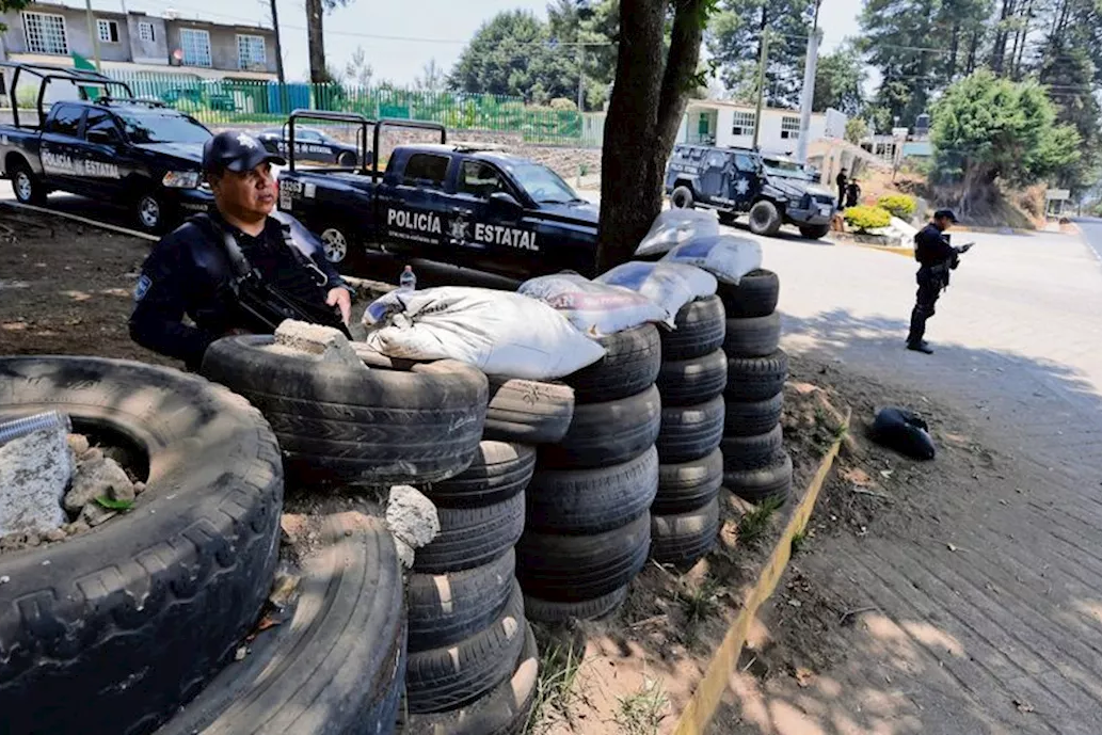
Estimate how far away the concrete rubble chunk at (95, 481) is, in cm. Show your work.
Opposite edges: (64, 495), (136, 495)
Actual size ≈ 14.0 cm
Size in the image = 136 - 64 = 72 px
Focal length ≈ 750 px
Depth = focal length * actual size / size in the image = 750 * 14.0 / 72 = 145.8 cm
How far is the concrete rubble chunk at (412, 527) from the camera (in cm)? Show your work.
Opposite edges: (391, 487), (412, 566)
Actual size ≈ 23.8 cm
Size in the image = sqrt((412 - 391)^2 + (566 - 487)^2) = 82 px
Depth = focal length * actual size / size in the image = 750 * 23.8 / 82 = 217.7 cm
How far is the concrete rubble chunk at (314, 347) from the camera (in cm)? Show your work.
Opposite edges: (273, 341), (363, 360)
Actual size ≈ 24.9 cm
Size in the image = sqrt((363 - 273)^2 + (360 - 341)^2) = 92 px
Depth = focal length * actual size / size in the image = 750 * 24.9 / 92 = 203.0 cm
